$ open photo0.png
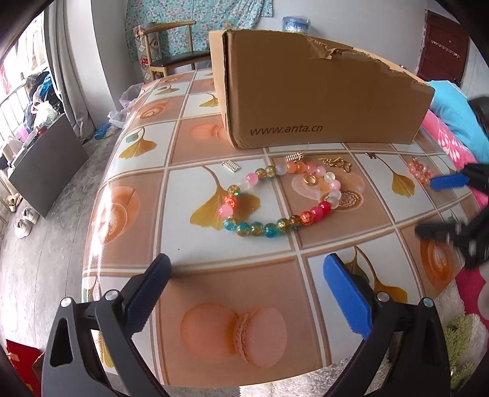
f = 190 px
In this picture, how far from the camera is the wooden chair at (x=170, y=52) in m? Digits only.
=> 1.261
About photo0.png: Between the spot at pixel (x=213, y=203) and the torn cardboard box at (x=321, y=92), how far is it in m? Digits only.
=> 0.140
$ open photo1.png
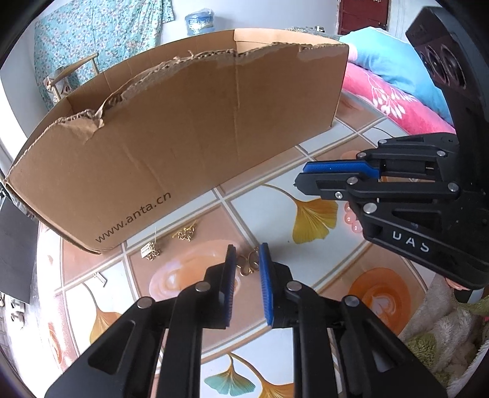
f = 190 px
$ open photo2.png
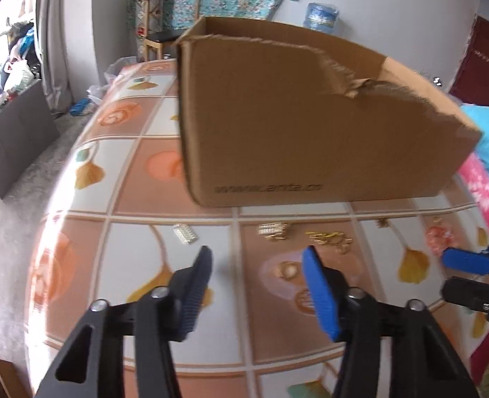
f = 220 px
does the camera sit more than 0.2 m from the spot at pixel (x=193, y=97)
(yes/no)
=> no
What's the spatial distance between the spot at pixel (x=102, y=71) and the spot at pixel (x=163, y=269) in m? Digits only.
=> 1.618
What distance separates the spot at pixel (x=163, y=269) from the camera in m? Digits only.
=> 0.127
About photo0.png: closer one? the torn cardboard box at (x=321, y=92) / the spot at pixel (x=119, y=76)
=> torn cardboard box at (x=321, y=92)
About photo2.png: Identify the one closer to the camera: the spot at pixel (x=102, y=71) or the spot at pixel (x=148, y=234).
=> spot at pixel (x=148, y=234)
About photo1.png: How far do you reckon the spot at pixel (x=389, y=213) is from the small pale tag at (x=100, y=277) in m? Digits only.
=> 0.214
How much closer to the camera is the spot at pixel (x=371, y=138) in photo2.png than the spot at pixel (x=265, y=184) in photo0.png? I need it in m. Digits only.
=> 0.040
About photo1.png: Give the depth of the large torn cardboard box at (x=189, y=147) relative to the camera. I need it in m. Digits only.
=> 0.121
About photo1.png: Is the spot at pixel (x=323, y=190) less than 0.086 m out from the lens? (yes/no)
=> no
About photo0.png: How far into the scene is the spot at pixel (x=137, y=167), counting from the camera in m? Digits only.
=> 0.175
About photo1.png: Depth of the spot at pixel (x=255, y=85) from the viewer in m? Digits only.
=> 0.111
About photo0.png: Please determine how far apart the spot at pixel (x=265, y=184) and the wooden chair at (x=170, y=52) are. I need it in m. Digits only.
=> 1.971
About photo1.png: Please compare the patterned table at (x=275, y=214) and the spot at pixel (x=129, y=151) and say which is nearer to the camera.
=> spot at pixel (x=129, y=151)
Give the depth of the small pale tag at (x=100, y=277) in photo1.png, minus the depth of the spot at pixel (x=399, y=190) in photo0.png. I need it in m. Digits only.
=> -0.032
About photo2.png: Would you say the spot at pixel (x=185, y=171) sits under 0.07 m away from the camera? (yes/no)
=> no
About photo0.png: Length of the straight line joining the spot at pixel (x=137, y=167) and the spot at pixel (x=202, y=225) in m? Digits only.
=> 0.109
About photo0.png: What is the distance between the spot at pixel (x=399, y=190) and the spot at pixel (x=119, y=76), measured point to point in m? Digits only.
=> 1.867
